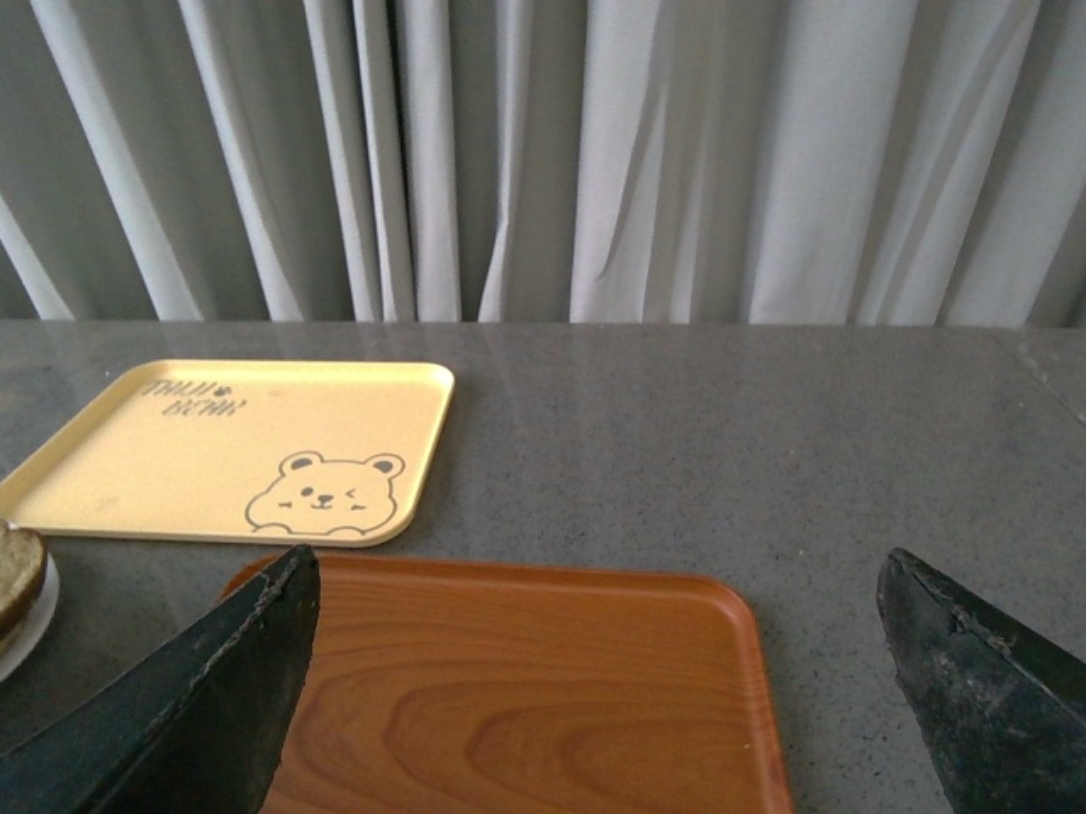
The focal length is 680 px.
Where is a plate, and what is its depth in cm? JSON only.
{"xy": [284, 453], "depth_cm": 52.7}
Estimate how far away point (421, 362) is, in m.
0.65
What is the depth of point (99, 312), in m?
0.77
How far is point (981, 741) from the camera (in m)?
0.08
